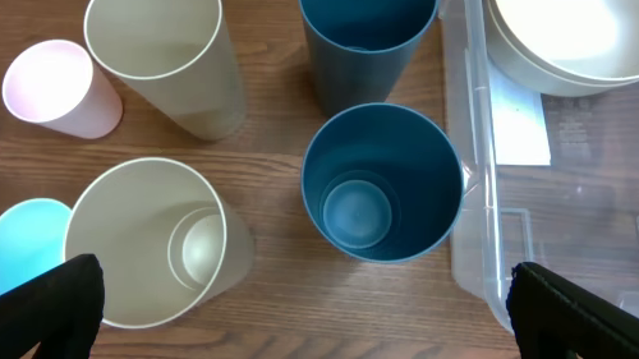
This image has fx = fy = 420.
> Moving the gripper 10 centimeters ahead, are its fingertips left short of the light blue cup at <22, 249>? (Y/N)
Y
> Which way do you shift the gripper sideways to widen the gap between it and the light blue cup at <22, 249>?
right
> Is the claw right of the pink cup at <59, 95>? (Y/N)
Y
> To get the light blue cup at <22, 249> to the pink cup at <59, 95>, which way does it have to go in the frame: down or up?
up
